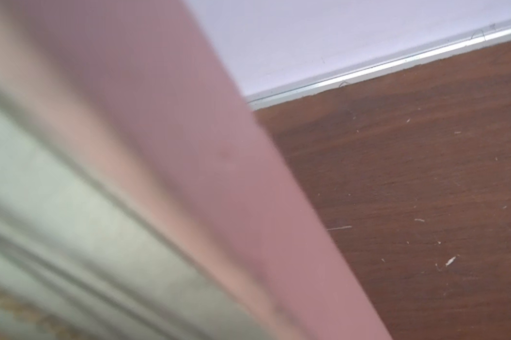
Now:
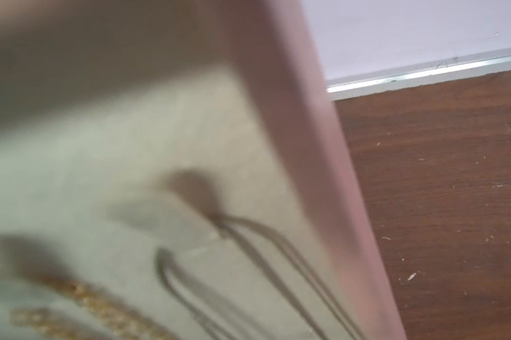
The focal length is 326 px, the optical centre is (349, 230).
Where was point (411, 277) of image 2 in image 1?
[449, 262]
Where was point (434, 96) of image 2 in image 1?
[469, 64]
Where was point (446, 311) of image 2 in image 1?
[493, 299]
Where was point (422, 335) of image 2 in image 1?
[465, 328]
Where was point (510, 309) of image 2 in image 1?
out of view
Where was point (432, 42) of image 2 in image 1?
[464, 6]
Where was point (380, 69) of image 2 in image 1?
[408, 45]
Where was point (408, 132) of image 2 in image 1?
[441, 106]
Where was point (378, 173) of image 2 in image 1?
[408, 151]
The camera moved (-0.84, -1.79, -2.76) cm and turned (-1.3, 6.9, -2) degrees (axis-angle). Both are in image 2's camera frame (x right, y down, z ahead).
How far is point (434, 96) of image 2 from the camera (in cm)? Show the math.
Same point in image 1: (469, 64)
Lens distortion: small, but non-square pixels can throw off triangulation
Depth by eye: about 34.7 cm
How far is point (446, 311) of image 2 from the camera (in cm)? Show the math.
Same point in image 1: (493, 299)
Lens distortion: small, but non-square pixels can throw off triangulation
Depth by eye: about 24.4 cm
